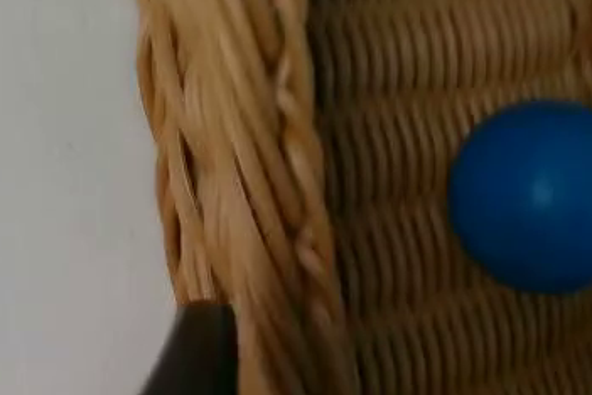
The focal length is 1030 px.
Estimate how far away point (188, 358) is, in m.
0.099
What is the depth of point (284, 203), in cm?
13.6
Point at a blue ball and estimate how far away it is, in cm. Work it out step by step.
Position in the image: (547, 186)
Edges: (547, 102), (547, 292)
Size in the image = 292 - 102 = 190 px
Physical size: about 4.2 cm
Depth = focal length * physical size / size in the image = 1030 * 4.2 / 190 = 22.8 cm
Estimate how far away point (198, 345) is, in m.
0.102
